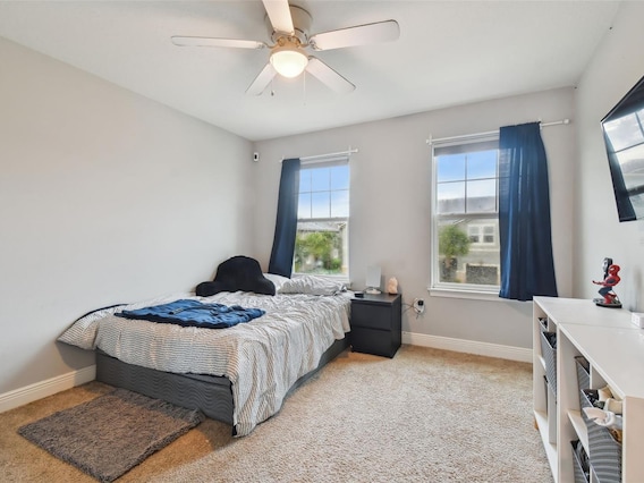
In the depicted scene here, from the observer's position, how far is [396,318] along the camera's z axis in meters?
3.20

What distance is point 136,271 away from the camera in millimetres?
2903

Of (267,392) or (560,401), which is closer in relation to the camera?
(560,401)

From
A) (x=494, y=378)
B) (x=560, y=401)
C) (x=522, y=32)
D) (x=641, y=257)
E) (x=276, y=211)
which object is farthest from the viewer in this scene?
(x=276, y=211)

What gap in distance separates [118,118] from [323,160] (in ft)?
7.15

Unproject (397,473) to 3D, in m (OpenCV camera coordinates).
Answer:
(0.37, 1.15, 1.55)

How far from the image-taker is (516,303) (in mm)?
2968

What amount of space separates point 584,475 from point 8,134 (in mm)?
3676

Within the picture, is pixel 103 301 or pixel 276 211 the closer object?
pixel 103 301

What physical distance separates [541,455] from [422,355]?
1421mm

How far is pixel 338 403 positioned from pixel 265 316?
83 centimetres

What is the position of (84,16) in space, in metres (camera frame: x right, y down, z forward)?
(-1.47, -1.39, 1.90)

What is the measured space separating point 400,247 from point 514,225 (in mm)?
1080

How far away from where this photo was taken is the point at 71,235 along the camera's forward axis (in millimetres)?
2435

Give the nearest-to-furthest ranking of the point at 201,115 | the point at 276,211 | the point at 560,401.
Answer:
the point at 560,401 < the point at 201,115 < the point at 276,211

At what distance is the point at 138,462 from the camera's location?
5.25 ft

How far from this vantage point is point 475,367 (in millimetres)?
2787

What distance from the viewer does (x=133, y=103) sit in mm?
2852

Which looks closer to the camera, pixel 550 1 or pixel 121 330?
pixel 550 1

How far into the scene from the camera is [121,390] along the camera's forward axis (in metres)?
2.34

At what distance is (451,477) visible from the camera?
1.52 metres

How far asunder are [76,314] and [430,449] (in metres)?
2.74

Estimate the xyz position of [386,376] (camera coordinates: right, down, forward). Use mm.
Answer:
(535, 1135, 2612)
